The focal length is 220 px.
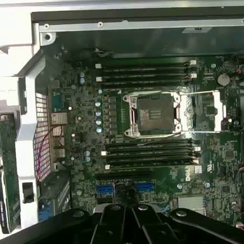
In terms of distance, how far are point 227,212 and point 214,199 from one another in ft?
0.11

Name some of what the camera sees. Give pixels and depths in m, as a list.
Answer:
- open processor socket (153,113): 0.361 m
- gpu (7,160): 0.294 m

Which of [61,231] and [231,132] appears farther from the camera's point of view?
[231,132]

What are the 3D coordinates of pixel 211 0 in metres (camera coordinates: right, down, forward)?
(0.151, -0.205, 0.377)

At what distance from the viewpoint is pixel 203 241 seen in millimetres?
91

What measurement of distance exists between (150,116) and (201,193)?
0.508 ft

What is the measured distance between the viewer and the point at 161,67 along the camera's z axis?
0.36 meters

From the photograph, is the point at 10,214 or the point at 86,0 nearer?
the point at 10,214

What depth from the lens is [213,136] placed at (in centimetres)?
37.1

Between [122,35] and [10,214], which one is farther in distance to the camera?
[10,214]

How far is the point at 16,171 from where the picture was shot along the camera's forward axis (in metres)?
0.31

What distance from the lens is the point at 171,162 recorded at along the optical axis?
0.36 m

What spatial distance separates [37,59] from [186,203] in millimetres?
309

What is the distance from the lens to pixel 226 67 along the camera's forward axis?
36.8 cm

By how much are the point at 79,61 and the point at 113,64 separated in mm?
55

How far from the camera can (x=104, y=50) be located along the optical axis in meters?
0.32

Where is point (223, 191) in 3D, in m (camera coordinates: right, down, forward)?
(0.170, 0.116, 0.374)

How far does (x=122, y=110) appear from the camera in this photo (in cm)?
35.8
